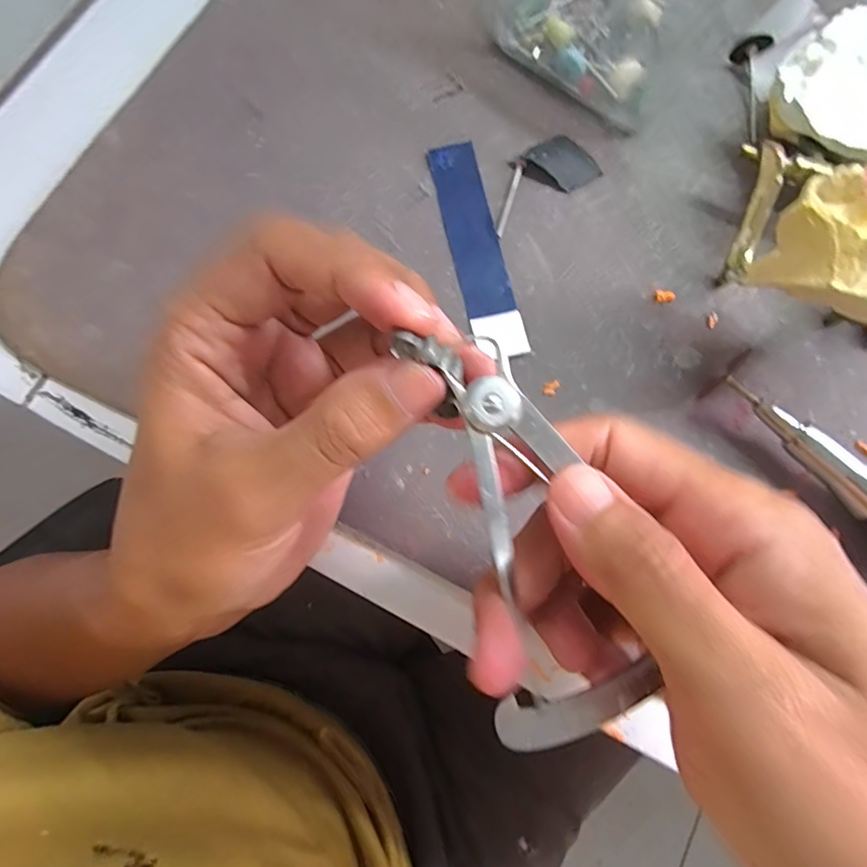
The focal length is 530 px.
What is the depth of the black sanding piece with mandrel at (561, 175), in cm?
23.4
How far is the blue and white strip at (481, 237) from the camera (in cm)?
22.6
